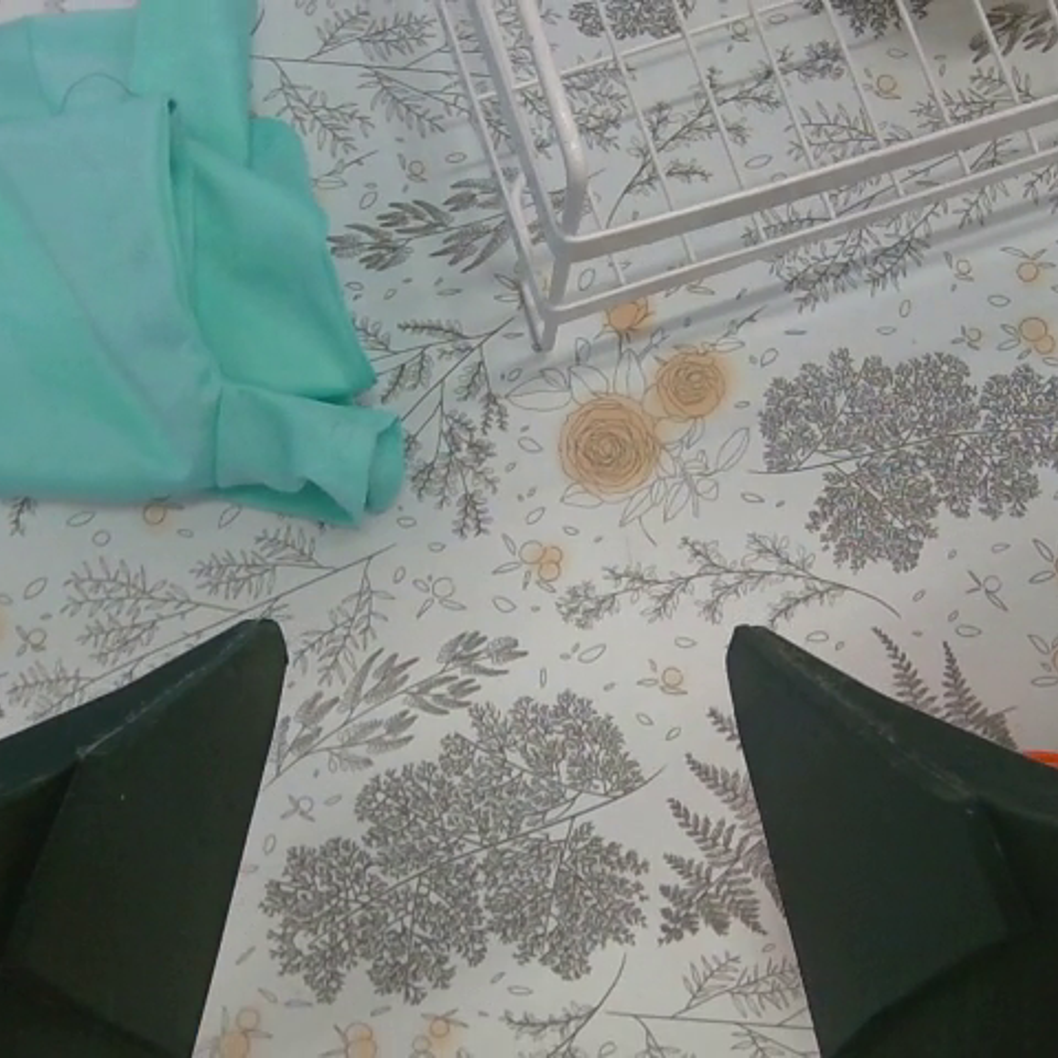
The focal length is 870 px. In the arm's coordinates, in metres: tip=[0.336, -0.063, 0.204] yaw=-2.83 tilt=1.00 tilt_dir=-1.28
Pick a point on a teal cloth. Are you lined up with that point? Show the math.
Teal cloth: at (84, 298)
Going straight down, the gripper lands at: (494, 642)
Error right in the image: about -0.148 m
Error up in the image: about 0.122 m
Image right, in the arm's axes = (cos(yaw), sin(yaw)) = (cos(-2.83), sin(-2.83)) = (-0.952, -0.307)
Image up, in the arm's axes = (-sin(yaw), cos(yaw)) = (0.307, -0.952)
Move = error right * image right + error up * image up = -0.148 * (-0.952, -0.307) + 0.122 * (0.307, -0.952) = (0.178, -0.071) m
Goal = tip + move = (0.336, -0.063) + (0.178, -0.071) = (0.514, -0.134) m
Distance to move = sqrt(0.178^2 + (-0.071)^2) = 0.192 m
Lined up (within 0.02 m)? 0.192 >= 0.02, so no
